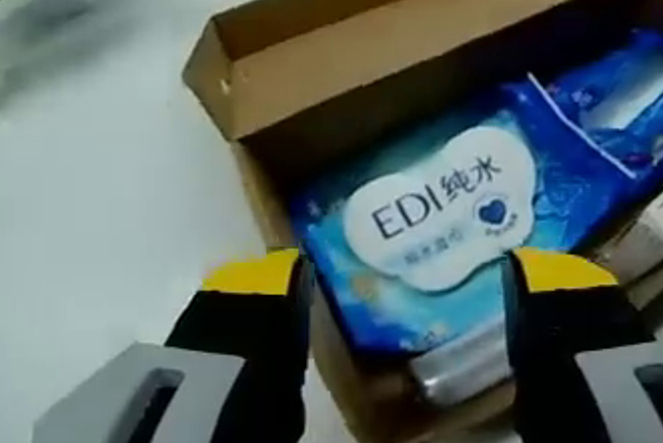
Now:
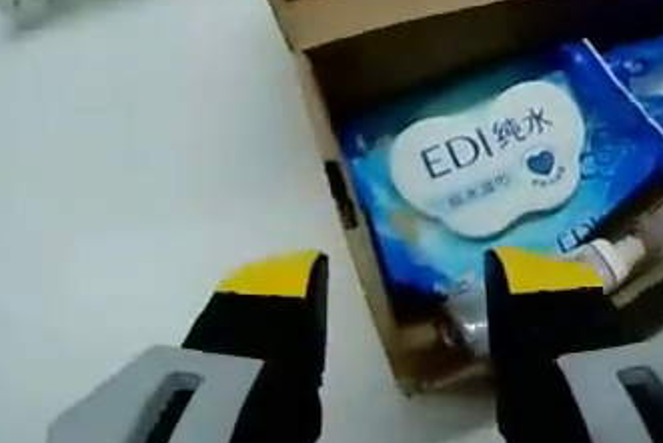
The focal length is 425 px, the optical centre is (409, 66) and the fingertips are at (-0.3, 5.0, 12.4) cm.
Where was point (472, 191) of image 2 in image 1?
[426, 248]
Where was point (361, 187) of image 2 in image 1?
[318, 255]
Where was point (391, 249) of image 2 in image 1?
[351, 313]
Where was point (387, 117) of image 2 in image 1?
[336, 182]
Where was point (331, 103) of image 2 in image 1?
[276, 176]
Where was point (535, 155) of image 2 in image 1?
[486, 205]
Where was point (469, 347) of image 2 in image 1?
[437, 403]
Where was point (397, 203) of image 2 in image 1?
[355, 265]
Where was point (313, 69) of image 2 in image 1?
[251, 152]
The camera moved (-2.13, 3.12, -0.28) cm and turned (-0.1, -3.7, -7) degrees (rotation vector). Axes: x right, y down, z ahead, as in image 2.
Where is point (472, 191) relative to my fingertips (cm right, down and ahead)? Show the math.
Same point in image 1: (426, 248)
Lens distortion: too large to triangulate
Estimated depth ≈ 20.9 cm
Right of the camera ≈ 3.2 cm
Down from the camera ≈ 6.4 cm
Offset = (right, down, depth) - fingertips = (3.2, 6.4, 20.9) - (-0.3, 5.0, 12.4) = (3.5, 1.4, 8.5) cm
Would the fingertips close on that exact spot? no
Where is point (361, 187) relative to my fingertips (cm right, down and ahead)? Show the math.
Same point in image 1: (318, 255)
Lens distortion: too large to triangulate
Estimated depth ≈ 20.6 cm
Right of the camera ≈ -2.4 cm
Down from the camera ≈ 6.1 cm
Offset = (right, down, depth) - fingertips = (-2.4, 6.1, 20.6) - (-0.3, 5.0, 12.4) = (-2.1, 1.1, 8.2) cm
Would the fingertips close on that exact spot? no
